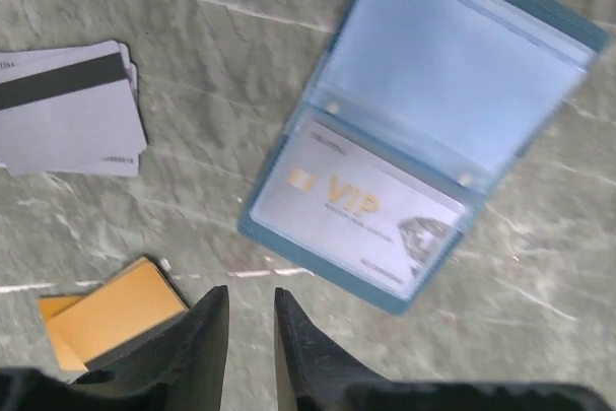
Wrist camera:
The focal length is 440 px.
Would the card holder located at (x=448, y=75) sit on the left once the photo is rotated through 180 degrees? yes
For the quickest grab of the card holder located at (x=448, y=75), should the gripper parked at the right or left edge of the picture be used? right
